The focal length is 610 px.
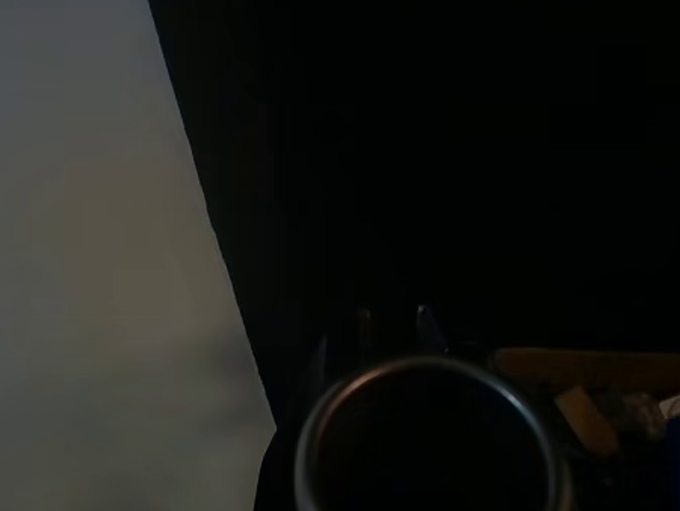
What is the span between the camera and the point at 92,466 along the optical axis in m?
0.495

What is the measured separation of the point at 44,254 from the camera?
1.220 ft

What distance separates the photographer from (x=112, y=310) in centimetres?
40.2

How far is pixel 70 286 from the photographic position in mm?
388

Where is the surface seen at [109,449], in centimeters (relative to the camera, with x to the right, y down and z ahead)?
(-18.5, 15.7, 48.4)

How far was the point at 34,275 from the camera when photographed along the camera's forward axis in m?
0.381

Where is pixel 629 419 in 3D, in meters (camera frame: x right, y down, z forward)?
(0.335, 0.190, 0.679)

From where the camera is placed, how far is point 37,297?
0.391m

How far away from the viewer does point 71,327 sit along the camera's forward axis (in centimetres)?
40.8

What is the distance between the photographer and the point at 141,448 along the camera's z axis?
485 mm

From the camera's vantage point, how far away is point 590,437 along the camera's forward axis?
2.182ft

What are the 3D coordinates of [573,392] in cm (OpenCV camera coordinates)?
(27.3, 16.0, 68.9)
